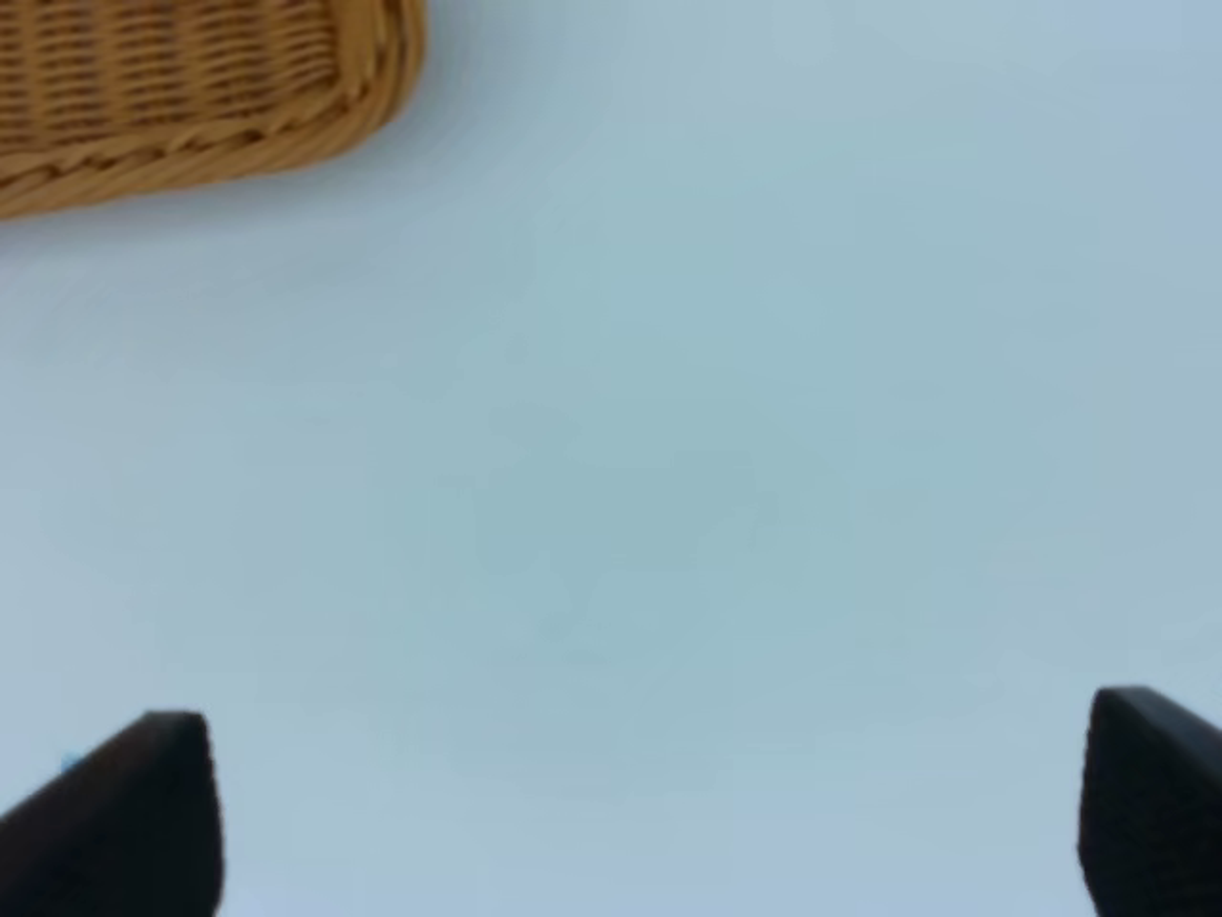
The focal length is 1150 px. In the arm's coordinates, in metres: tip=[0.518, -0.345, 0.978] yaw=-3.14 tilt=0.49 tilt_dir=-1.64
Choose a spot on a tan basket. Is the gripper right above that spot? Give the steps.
Tan basket: at (193, 98)
Where the gripper would land: (591, 636)
Offset right in the picture ~ -0.126 m
Offset up in the picture ~ 0.171 m
Picture right, in the arm's axes = (cos(yaw), sin(yaw)) = (cos(-3.14), sin(-3.14)) = (-1.000, -0.002)
Picture up, in the arm's axes = (-sin(yaw), cos(yaw)) = (0.002, -1.000)
Move = offset right * picture right + offset up * picture up = -0.126 * (-1.000, -0.002) + 0.171 * (0.002, -1.000) = (0.126, -0.171) m
Target = tip + move = (0.518, -0.345) + (0.126, -0.171) = (0.644, -0.516) m
Distance to move = sqrt(0.126**2 + (-0.171)**2) = 0.212 m
Lined up (within 0.02 m)? 0.212 >= 0.02, so no
